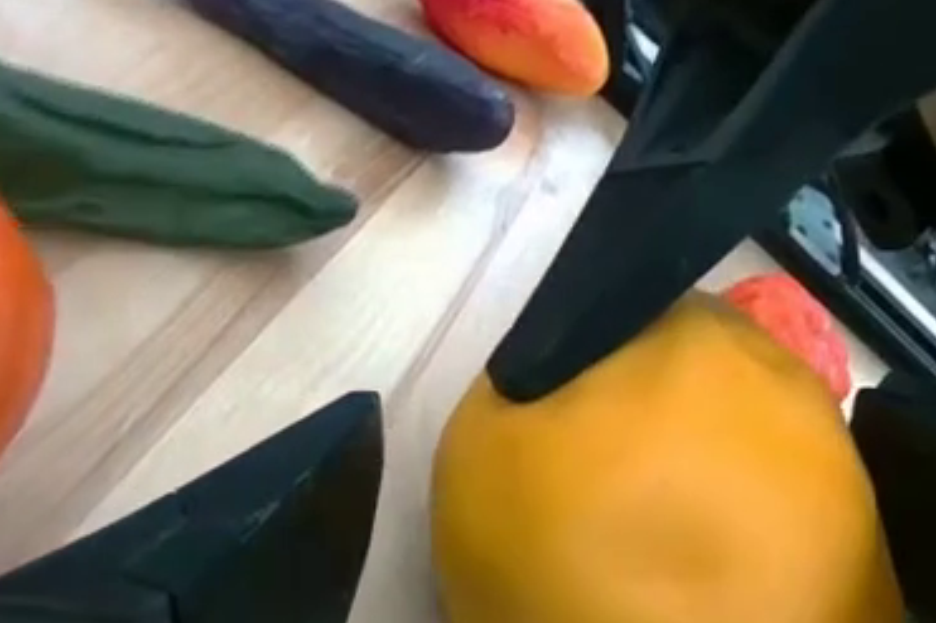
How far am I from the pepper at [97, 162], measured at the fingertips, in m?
~0.160m
